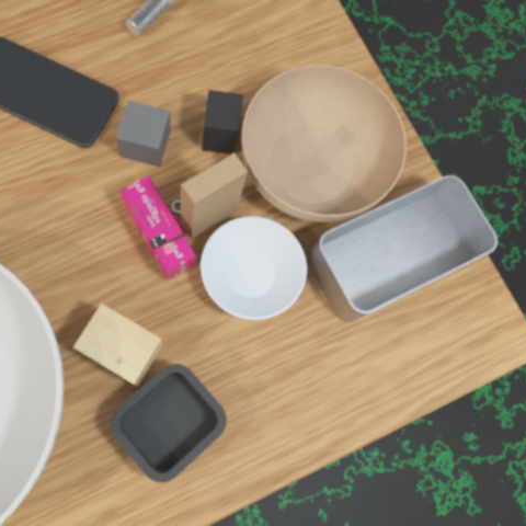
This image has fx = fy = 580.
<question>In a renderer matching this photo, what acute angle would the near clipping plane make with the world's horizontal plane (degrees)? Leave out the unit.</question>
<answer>17</answer>
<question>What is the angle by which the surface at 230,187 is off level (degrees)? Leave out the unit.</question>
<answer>89</answer>
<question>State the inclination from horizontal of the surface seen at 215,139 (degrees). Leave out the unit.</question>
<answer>90</answer>
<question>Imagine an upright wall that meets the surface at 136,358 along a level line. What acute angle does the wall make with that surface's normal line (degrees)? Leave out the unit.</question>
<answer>0</answer>
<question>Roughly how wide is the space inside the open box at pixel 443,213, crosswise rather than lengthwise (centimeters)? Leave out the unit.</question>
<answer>8.0</answer>
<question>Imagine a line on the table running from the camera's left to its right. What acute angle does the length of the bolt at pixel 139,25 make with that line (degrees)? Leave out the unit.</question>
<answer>51</answer>
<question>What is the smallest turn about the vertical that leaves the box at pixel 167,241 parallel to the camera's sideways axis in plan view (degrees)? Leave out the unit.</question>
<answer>59</answer>
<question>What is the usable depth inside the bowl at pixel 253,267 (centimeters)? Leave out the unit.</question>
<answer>2.6</answer>
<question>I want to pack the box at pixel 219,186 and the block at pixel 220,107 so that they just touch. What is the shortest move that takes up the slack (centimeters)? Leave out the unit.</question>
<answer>4.7</answer>
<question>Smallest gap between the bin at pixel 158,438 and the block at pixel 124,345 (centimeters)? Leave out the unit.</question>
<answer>0.5</answer>
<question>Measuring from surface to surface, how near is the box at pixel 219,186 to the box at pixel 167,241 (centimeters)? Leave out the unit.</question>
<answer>0.9</answer>
